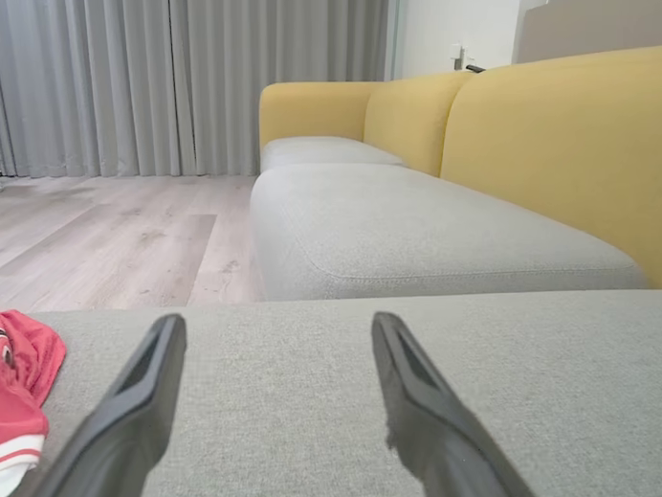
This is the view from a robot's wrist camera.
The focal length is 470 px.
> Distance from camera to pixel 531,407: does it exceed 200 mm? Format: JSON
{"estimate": true}
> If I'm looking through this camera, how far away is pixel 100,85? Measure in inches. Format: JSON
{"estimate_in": 133.4}
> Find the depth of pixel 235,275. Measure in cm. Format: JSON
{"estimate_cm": 158.5}
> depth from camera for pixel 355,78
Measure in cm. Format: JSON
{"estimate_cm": 370.4}
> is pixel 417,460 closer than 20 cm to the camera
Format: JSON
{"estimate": true}
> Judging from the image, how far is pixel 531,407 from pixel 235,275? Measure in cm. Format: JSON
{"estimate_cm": 136.3}
